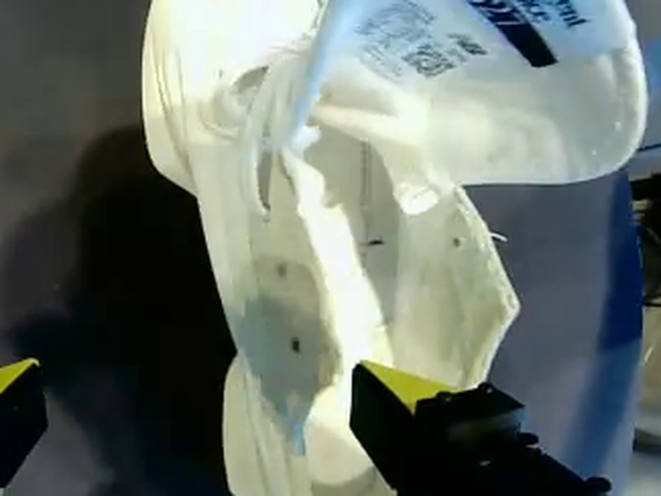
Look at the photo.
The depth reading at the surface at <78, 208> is 0.17 m.
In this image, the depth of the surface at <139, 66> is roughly 0.18 m.
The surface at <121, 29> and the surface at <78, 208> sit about 0.09 m from each other.
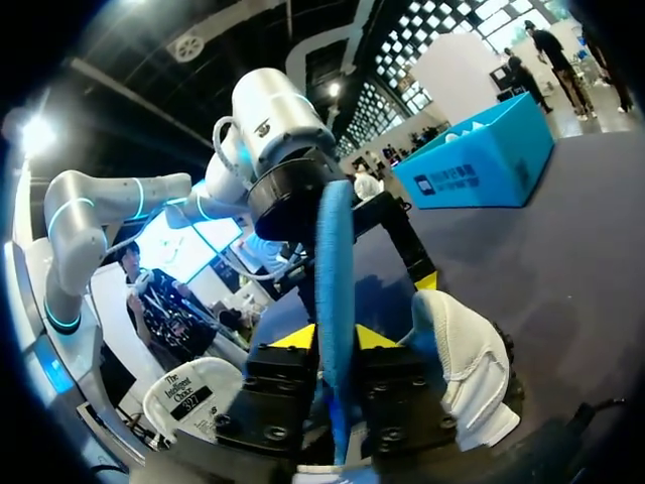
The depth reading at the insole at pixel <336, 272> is 0.08 m.
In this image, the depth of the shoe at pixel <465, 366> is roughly 0.07 m.
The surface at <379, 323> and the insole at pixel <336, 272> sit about 0.25 m from each other.
